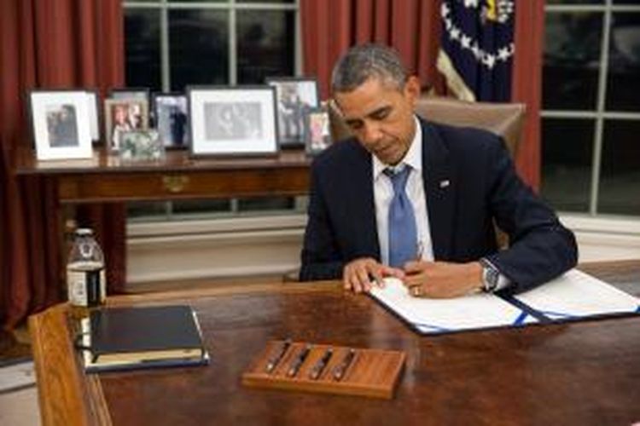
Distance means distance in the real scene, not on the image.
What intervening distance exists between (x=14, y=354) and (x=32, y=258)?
1.36ft

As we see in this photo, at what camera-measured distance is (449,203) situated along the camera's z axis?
7.25 ft

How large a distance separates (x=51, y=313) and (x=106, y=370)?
36 cm

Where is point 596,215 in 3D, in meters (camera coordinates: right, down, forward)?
(1.35, 0.01, 4.30)

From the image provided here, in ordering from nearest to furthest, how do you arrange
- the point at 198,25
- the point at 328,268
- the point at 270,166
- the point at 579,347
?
the point at 579,347 < the point at 328,268 < the point at 270,166 < the point at 198,25

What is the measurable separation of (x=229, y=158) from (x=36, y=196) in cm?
86

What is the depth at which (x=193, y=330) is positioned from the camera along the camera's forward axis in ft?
5.14

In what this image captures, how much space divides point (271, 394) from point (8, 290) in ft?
8.72

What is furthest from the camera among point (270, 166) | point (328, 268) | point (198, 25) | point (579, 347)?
point (198, 25)

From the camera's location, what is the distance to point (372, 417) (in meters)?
1.24

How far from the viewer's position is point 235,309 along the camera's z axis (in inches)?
68.8

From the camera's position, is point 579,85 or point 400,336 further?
point 579,85

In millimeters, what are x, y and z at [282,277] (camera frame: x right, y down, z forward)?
(-179, 304, 4156)

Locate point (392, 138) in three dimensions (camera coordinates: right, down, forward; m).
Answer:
(0.17, -0.18, 2.06)

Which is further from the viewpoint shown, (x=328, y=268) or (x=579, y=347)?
(x=328, y=268)

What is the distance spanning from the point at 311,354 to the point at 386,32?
2.66 m

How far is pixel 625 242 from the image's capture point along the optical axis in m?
4.14

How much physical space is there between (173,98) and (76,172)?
61 cm

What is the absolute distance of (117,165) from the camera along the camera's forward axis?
3.19 meters

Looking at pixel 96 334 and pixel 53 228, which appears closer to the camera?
pixel 96 334

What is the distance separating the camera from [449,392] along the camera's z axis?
1.33 metres

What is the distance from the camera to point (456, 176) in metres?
2.21

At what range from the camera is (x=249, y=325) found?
5.41ft
